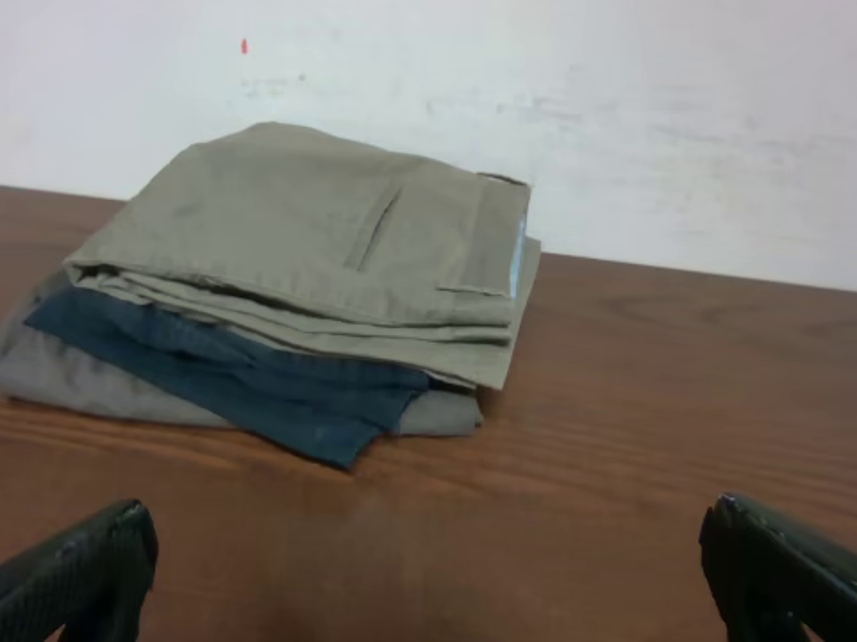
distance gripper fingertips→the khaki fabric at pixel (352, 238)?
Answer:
~34.2 centimetres
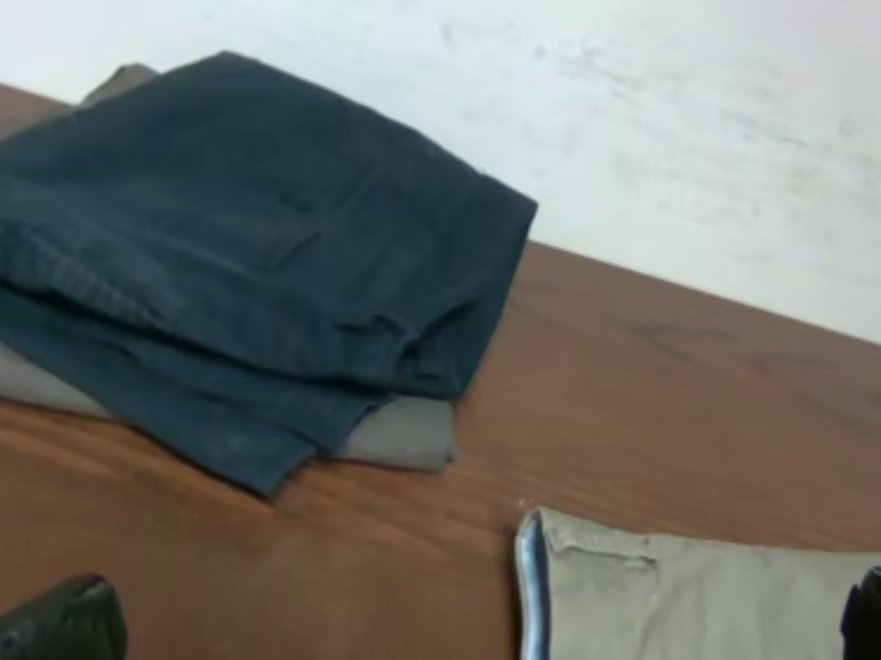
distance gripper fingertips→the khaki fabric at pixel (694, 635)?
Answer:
~25.8 centimetres
